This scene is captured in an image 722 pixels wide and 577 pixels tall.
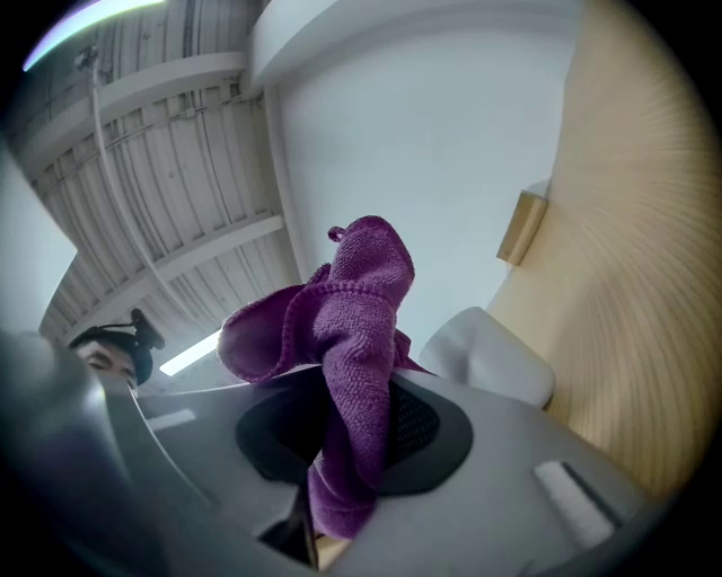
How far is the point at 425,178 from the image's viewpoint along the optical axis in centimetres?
62.9

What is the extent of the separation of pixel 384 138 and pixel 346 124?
10.33 inches

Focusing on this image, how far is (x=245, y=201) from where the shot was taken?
1439 millimetres

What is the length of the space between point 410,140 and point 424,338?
115.0cm

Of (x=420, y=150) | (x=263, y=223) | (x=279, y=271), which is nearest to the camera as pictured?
(x=420, y=150)

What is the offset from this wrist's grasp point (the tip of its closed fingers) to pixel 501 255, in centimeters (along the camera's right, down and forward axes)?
(47.3, -14.5, 36.2)

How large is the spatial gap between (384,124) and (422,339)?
1.289 m

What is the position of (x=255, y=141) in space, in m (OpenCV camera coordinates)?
(-0.980, -1.336, 1.195)

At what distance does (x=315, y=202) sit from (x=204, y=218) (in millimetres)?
1104

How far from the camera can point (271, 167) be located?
123.9 cm

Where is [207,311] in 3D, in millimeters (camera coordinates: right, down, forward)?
(-1801, 337, 1625)

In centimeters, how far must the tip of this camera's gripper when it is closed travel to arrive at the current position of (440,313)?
95.1

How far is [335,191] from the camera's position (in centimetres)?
103.7

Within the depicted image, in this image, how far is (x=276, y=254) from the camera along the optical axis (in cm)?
199.8

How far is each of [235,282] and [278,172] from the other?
4.293 ft

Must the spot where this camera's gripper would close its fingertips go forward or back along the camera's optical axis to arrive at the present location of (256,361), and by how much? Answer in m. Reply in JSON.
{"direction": "back", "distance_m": 0.028}

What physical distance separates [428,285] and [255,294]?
6.789 feet

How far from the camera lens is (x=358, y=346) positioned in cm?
7.3

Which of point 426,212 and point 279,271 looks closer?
point 426,212

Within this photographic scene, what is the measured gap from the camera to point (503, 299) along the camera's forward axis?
44.5 centimetres

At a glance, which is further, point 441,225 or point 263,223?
point 263,223

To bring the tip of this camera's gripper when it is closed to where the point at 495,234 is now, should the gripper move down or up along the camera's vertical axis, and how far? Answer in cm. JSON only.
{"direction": "up", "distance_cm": 23.5}

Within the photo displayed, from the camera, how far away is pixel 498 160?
0.407 meters

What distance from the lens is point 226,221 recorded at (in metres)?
1.400

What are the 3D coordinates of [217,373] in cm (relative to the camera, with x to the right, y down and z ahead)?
(-207.8, 132.2, 191.0)

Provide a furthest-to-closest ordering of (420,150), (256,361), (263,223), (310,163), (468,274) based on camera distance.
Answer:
(263,223)
(310,163)
(468,274)
(420,150)
(256,361)

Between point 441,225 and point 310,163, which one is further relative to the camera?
point 310,163
